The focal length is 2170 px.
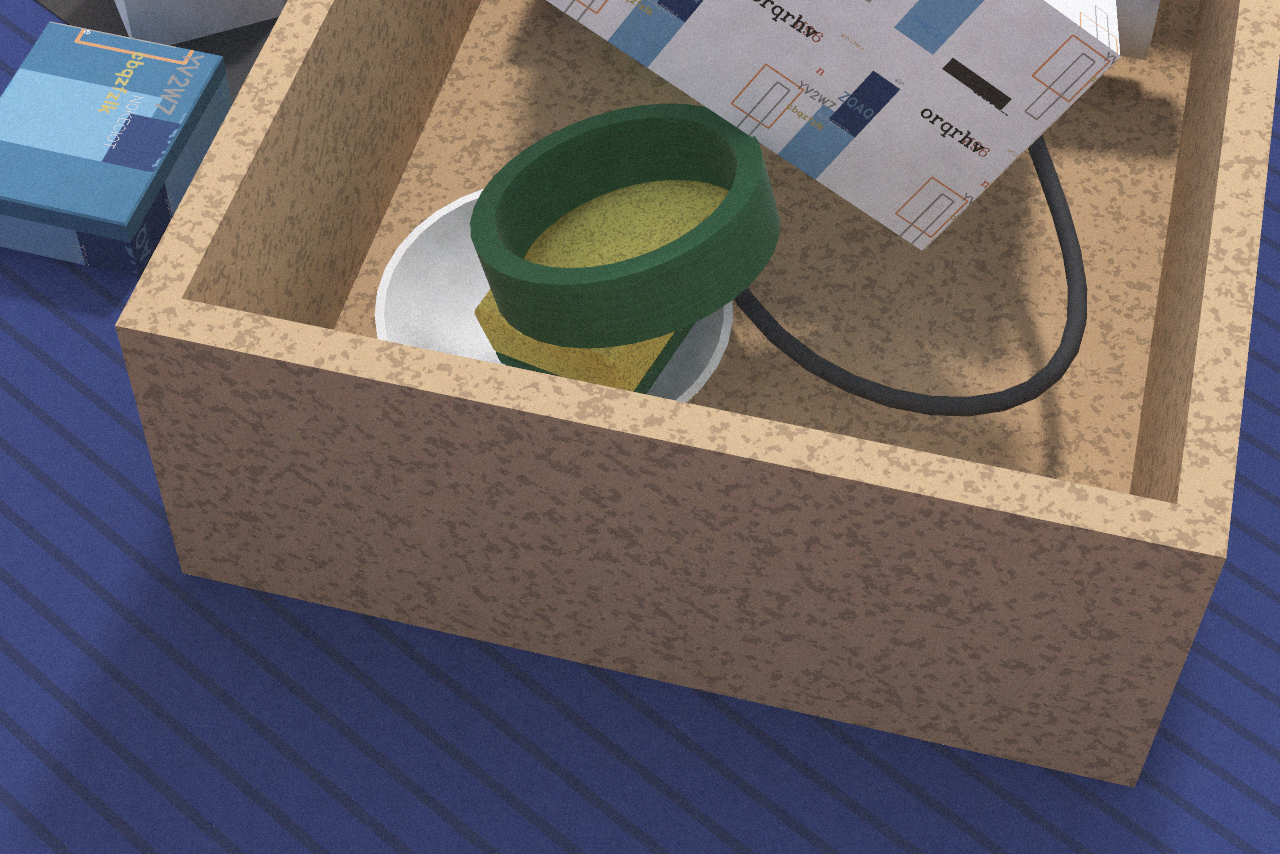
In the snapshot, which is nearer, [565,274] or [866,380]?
[565,274]

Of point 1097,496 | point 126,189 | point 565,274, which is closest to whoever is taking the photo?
point 1097,496

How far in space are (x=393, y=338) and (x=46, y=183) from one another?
144 mm

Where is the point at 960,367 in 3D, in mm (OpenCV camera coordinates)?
(109, -20, 737)

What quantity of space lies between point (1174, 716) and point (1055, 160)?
0.233 metres

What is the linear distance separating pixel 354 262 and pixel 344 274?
0.010 m

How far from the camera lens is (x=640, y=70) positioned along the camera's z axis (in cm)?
82.5

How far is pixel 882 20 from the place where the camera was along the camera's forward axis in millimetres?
627

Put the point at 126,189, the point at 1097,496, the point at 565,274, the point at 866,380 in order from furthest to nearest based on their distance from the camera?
the point at 126,189 > the point at 866,380 > the point at 565,274 > the point at 1097,496

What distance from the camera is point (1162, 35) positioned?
0.841 meters

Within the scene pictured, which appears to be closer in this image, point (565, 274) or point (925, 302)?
point (565, 274)

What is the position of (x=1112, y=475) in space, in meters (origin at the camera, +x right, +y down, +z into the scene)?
(0.154, 0.016, 0.710)

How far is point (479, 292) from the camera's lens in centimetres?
74.4

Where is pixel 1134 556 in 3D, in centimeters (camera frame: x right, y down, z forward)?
(12.7, 3.3, 55.7)

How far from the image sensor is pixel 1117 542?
55.4cm

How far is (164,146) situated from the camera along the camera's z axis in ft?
2.502

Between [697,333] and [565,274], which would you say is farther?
[697,333]

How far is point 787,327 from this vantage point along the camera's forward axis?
74.7 cm

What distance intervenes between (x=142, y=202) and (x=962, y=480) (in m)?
0.329

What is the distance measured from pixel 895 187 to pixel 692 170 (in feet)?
0.220

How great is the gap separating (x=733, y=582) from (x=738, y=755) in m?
0.065

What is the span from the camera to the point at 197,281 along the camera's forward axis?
60.6 centimetres

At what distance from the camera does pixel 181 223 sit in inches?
24.18
